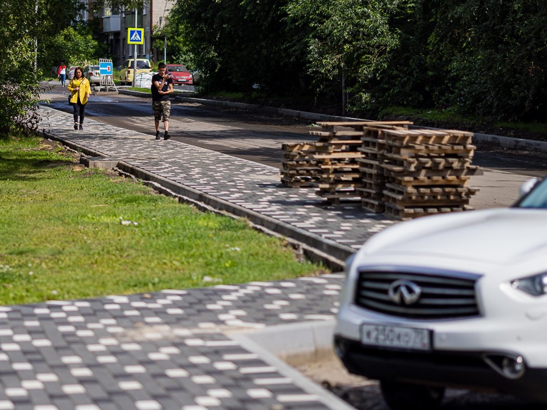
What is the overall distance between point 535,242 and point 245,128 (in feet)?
97.6

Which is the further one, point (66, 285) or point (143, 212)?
point (143, 212)

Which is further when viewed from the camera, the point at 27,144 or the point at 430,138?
the point at 27,144

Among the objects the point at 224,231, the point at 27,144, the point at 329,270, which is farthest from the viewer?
the point at 27,144

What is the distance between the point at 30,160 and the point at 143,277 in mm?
14925

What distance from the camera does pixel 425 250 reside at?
6707mm

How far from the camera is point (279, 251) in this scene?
12.2m

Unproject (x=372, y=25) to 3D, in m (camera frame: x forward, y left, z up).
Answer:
(38.73, -3.18, 5.82)

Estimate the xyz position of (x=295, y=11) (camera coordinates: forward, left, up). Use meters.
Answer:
(39.51, -0.73, 6.42)

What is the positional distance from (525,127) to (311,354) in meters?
26.6

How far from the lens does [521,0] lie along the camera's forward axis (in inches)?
1217

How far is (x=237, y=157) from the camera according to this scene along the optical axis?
80.5 feet

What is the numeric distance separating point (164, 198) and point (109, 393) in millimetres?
10430

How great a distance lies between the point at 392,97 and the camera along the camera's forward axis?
40.0 m

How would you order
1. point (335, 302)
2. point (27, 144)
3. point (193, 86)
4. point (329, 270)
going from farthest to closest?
point (193, 86) → point (27, 144) → point (329, 270) → point (335, 302)

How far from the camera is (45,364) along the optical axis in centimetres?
733

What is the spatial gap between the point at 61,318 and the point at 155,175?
1125 cm

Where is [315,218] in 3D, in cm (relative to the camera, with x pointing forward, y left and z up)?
(1435, -50, -16)

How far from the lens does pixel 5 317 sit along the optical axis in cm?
868

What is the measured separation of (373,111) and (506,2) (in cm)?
825

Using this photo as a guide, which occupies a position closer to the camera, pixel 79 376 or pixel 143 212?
pixel 79 376

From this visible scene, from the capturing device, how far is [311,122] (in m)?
41.2

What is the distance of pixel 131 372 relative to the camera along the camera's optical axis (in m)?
7.23
